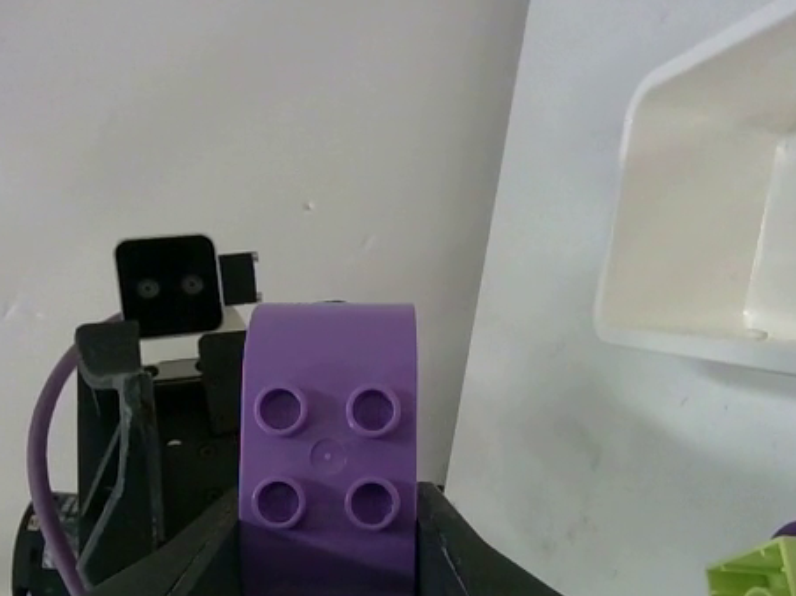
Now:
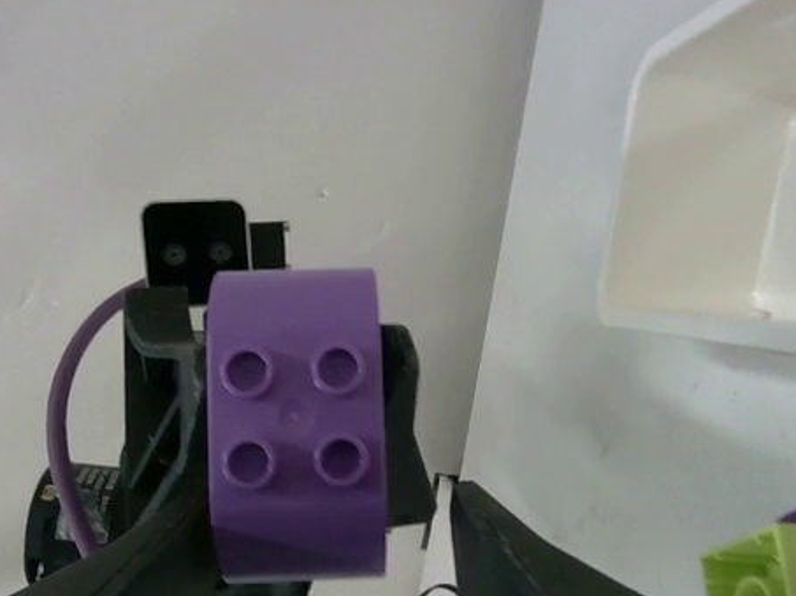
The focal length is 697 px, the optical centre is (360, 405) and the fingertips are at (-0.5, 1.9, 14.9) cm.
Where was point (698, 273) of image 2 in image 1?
[692, 293]
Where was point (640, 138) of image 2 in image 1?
[635, 159]
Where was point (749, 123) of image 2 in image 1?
[739, 150]
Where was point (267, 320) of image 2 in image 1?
[303, 358]
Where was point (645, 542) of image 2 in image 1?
[635, 550]
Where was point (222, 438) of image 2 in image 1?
[252, 475]
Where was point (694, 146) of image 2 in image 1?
[688, 171]
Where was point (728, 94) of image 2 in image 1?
[719, 121]
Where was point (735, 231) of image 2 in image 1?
[727, 253]
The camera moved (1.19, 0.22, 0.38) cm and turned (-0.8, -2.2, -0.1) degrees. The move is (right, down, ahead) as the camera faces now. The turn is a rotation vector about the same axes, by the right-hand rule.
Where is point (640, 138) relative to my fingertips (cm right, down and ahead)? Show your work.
In image 1: (635, 159)
Lens distortion: small
Without the rotation = (635, 159) rotated by (0.8, 2.2, 0.1) degrees = (668, 144)
Disparity in x = 668 - 640 = 28 px
Pixels from centre = 668 - 360 = 308 px
Depth = (focal length · move right - pixels from centre · move ahead) / disparity = (697 · 1.19 - 308 · 0.38) / 28 = (829.43 - 117.04) / 28 = 712.39 / 28 = 25.4 cm
Right of the camera ≈ 10.3 cm
Down from the camera ≈ -9.9 cm
From the fingertips = (right, down, depth) - fingertips = (10.3, -9.9, 25.4) - (-0.5, 1.9, 14.9) = (10.8, -11.8, 10.5) cm
Would closing now pinch that exact spot? no
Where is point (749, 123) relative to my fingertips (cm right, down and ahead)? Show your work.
In image 1: (739, 150)
Lens distortion: small
Without the rotation = (739, 150) rotated by (0.8, 2.2, 0.1) degrees = (777, 134)
Disparity in x = 777 - 749 = 28 px
Pixels from centre = 777 - 360 = 417 px
Depth = (focal length · move right - pixels from centre · move ahead) / disparity = (697 · 1.19 - 417 · 0.38) / 28 = (829.43 - 158.46) / 28 = 670.97 / 28 = 24.0 cm
Right of the camera ≈ 13.6 cm
Down from the camera ≈ -9.8 cm
From the fingertips = (right, down, depth) - fingertips = (13.6, -9.8, 24.0) - (-0.5, 1.9, 14.9) = (14.1, -11.7, 9.1) cm
Would closing now pinch that exact spot? no
